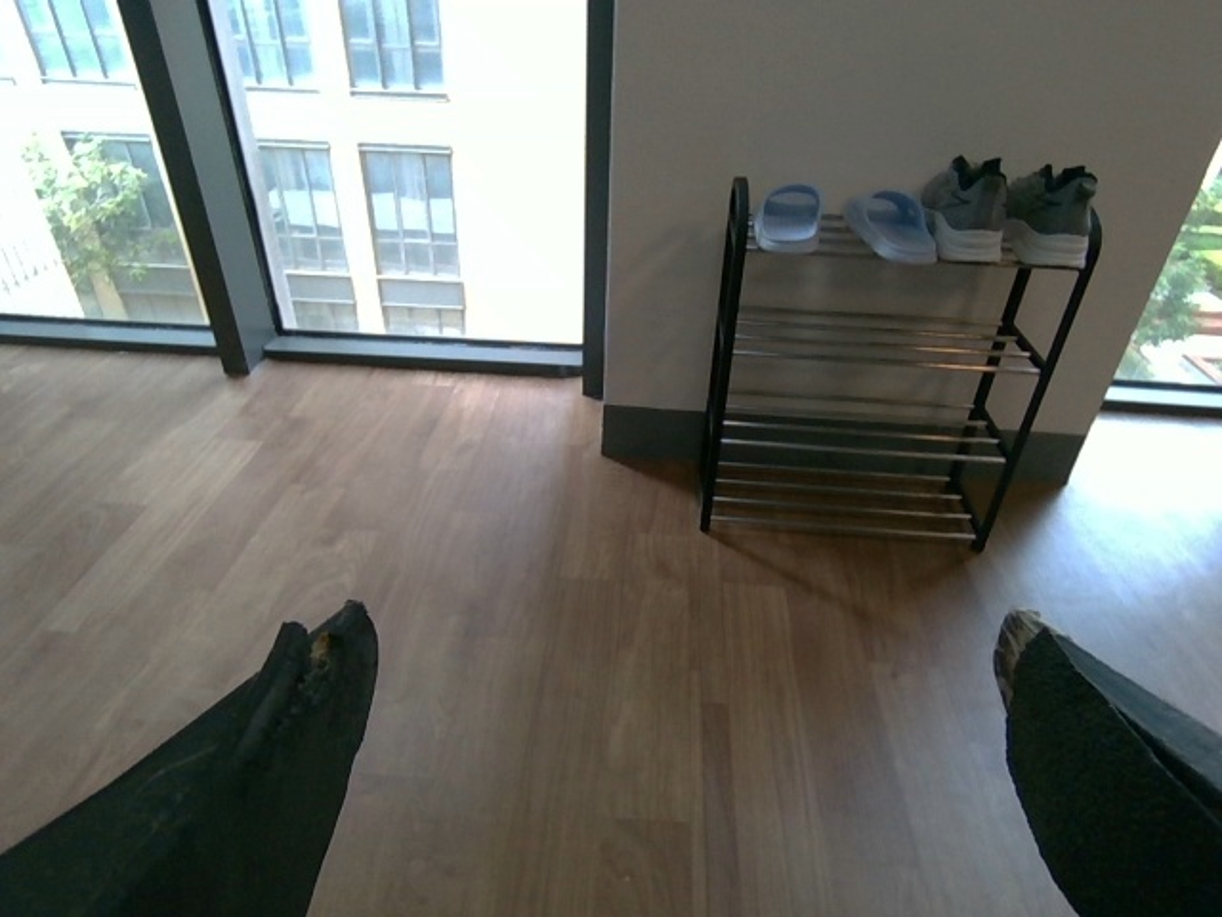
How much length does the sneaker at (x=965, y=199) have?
14.6 centimeters

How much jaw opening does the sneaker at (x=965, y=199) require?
10.4 centimeters

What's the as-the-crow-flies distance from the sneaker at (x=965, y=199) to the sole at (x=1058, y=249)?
14.4 centimeters

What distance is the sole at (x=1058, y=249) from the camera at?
103.8 centimeters

